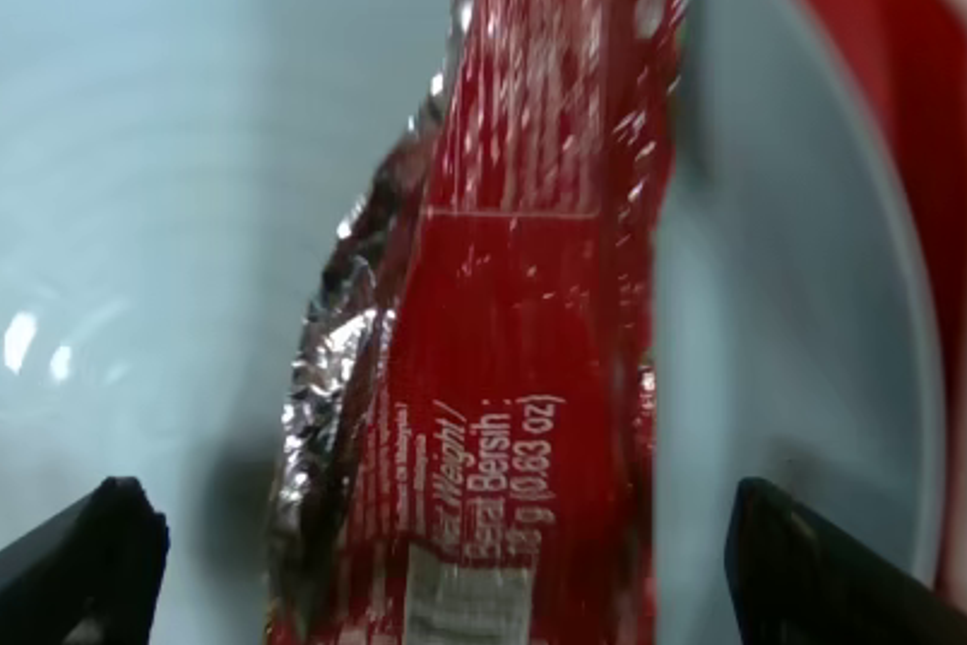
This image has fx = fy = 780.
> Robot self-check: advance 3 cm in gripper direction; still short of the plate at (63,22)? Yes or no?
Yes
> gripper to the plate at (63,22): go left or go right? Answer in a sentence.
Compared with the jaws, the plate at (63,22) is off to the left.
